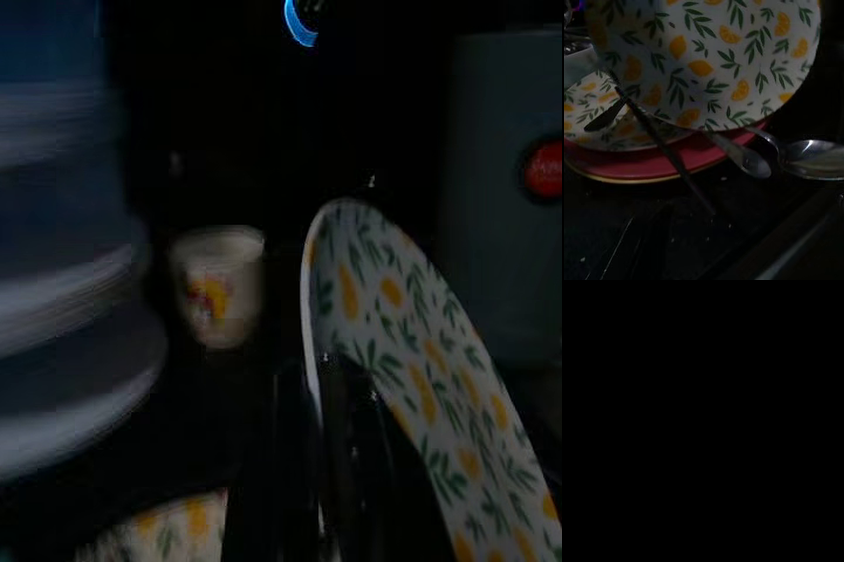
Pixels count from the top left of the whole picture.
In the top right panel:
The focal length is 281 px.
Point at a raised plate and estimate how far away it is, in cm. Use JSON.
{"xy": [715, 62], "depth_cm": 24.3}
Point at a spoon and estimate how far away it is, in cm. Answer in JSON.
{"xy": [823, 159], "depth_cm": 20.2}
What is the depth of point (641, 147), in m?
0.229
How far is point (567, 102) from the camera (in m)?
0.297
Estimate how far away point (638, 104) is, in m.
0.227
